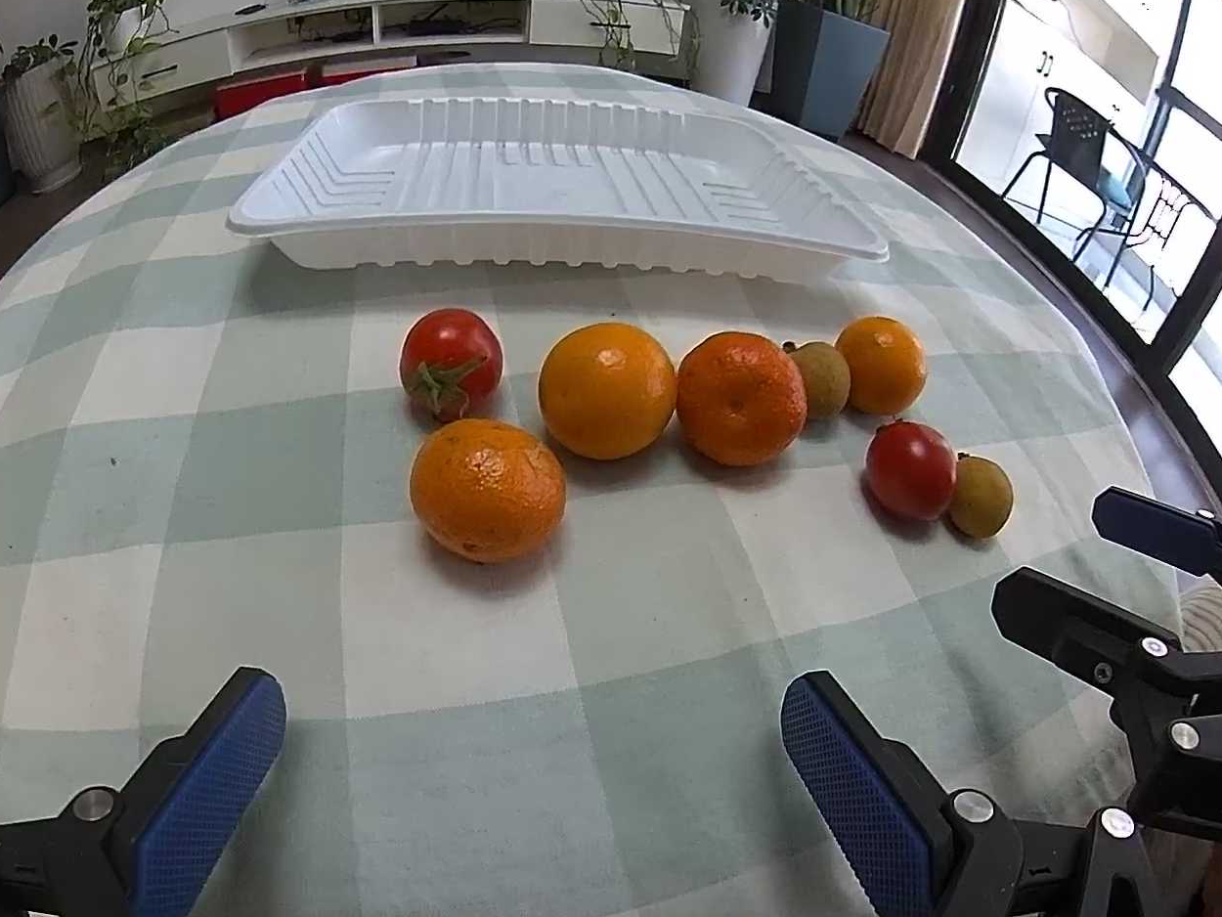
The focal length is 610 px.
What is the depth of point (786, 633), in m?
0.151
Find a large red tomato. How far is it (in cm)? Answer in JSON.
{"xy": [451, 361], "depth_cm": 17.5}
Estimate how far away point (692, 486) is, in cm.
18.0
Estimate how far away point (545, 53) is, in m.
1.765
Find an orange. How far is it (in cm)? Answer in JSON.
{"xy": [608, 382], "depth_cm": 16.4}
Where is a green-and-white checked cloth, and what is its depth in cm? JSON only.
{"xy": [532, 872], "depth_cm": 11.4}
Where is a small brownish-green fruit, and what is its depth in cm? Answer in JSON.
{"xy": [982, 493], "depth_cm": 16.1}
